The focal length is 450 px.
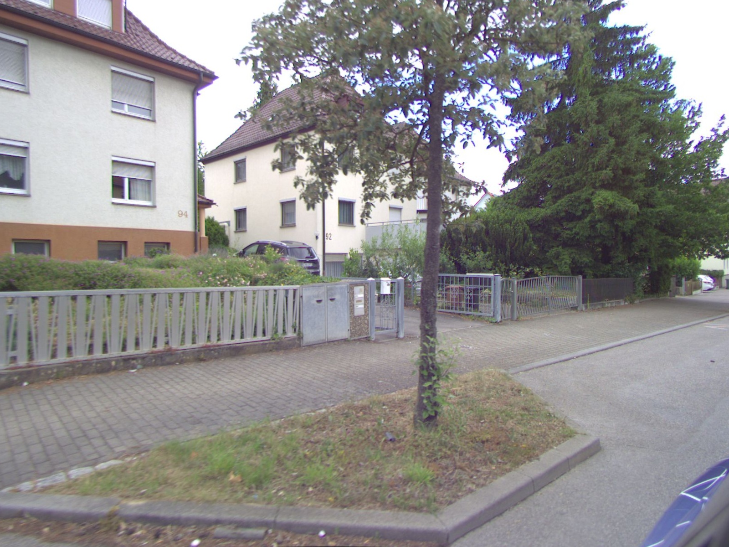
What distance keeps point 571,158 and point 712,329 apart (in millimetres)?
11581

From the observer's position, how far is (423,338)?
9556 mm

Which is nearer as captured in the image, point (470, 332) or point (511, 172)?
point (470, 332)

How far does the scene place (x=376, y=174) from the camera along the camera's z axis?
562 centimetres

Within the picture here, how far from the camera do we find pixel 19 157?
1269cm

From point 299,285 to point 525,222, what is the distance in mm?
15765

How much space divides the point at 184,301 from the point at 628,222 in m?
18.3

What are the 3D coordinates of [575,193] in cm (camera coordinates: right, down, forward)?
(923, -340, 2061)

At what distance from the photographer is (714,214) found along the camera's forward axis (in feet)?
70.0

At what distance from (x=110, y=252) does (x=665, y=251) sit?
89.1 feet

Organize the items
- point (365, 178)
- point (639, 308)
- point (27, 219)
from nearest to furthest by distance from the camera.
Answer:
point (365, 178) < point (27, 219) < point (639, 308)

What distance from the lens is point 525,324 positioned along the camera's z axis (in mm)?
12068

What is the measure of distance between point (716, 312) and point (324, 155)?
64.7ft

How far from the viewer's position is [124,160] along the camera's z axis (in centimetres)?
1462

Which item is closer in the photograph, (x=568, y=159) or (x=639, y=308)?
(x=639, y=308)

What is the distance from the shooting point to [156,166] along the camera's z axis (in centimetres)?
1539

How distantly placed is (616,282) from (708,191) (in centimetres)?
1066

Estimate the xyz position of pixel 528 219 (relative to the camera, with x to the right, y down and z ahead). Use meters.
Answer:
(7.45, -2.40, 21.32)

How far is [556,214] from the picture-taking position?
70.3ft

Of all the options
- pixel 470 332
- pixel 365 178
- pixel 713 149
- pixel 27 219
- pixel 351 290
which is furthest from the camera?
pixel 713 149

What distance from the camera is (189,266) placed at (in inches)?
347

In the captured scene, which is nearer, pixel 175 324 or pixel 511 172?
pixel 175 324

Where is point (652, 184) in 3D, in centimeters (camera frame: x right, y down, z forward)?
(1212, -363, 2006)
